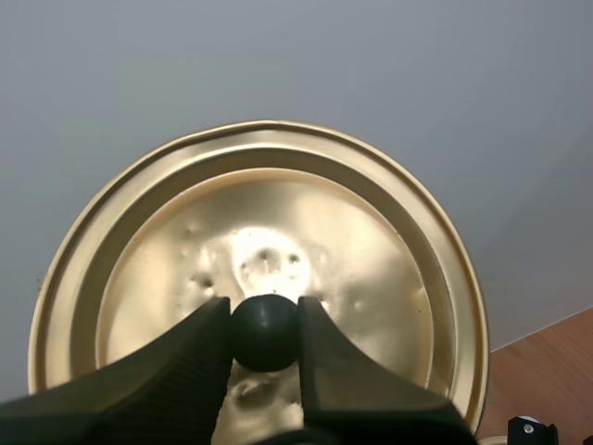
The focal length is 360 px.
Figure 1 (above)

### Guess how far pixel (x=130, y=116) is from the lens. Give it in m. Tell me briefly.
From the lens, pixel (x=130, y=116) is about 0.254 m away.

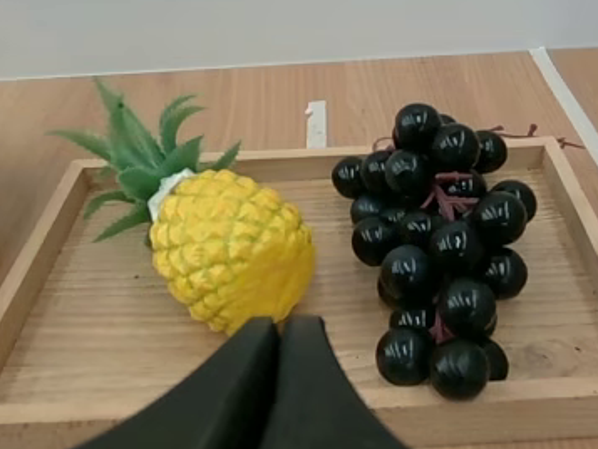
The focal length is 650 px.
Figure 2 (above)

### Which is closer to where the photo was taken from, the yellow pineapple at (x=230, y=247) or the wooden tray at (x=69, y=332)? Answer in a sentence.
The nearer to the camera, of the yellow pineapple at (x=230, y=247) and the wooden tray at (x=69, y=332), is the yellow pineapple.

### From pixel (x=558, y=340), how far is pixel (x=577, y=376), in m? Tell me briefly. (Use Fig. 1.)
The distance separating pixel (x=558, y=340) and pixel (x=577, y=376) is roughly 0.053 m.

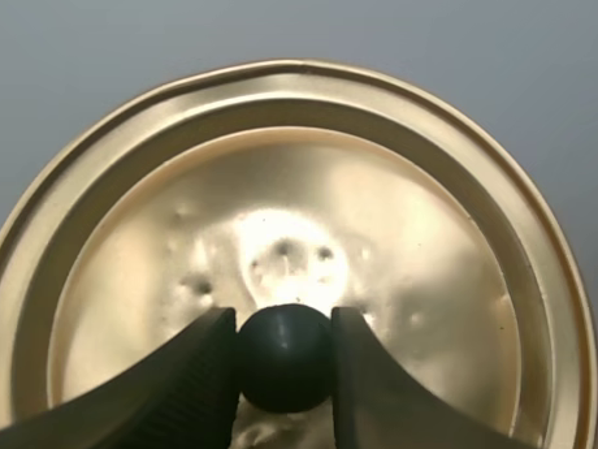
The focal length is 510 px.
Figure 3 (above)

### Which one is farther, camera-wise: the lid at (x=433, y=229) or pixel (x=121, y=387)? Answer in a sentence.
For the lid at (x=433, y=229) versus pixel (x=121, y=387), the deeper object is the lid at (x=433, y=229).

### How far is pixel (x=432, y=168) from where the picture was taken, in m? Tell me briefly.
Pixel (x=432, y=168) lies at roughly 0.149 m from the camera.

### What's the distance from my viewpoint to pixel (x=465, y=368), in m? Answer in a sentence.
Relative to the camera, pixel (x=465, y=368) sits at a depth of 0.143 m.

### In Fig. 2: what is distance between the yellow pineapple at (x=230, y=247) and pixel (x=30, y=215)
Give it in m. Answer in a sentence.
The real-world distance between the yellow pineapple at (x=230, y=247) and pixel (x=30, y=215) is approximately 0.176 m.

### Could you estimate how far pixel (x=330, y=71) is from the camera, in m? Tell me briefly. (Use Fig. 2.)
In camera coordinates, pixel (x=330, y=71) has a depth of 0.463 m.

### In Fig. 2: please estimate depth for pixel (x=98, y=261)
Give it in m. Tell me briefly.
Looking through the camera, pixel (x=98, y=261) is about 0.319 m away.

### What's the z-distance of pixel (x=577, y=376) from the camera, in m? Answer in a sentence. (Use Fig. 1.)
Relative to the camera, pixel (x=577, y=376) sits at a depth of 0.467 m.

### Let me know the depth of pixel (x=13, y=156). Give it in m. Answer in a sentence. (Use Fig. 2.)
Seen from the camera, pixel (x=13, y=156) lies at a depth of 0.414 m.

